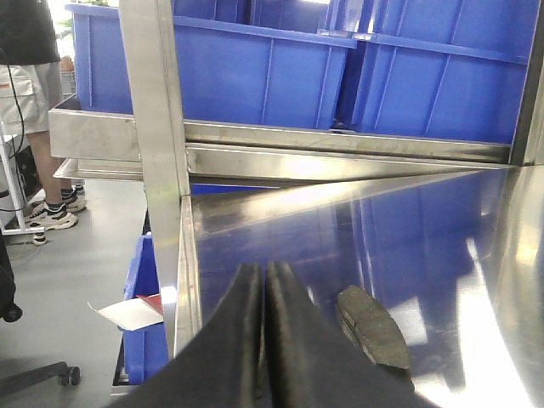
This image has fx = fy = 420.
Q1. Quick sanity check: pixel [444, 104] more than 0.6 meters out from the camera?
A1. yes

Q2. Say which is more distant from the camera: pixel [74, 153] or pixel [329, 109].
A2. pixel [329, 109]

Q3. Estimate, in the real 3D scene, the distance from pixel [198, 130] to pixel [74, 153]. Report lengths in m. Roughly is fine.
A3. about 0.19 meters

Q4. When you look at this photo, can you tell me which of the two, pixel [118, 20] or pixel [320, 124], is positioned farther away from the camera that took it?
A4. pixel [320, 124]

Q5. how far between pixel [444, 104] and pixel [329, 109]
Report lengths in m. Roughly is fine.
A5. about 0.21 meters

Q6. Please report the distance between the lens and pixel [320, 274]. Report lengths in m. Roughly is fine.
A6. about 0.43 meters

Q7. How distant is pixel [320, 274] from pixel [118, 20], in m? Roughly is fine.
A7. about 0.49 meters

